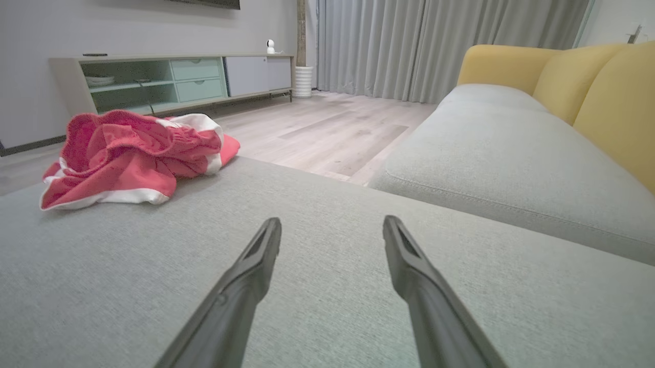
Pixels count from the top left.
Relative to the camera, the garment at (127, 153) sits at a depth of 30.8 cm.
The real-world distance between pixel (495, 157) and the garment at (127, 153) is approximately 64.9 cm.
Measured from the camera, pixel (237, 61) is 216.9 cm away.
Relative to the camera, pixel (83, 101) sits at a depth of 145.5 cm.
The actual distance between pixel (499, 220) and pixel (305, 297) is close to 39.8 cm.
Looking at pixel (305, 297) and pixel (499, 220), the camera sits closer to pixel (305, 297).
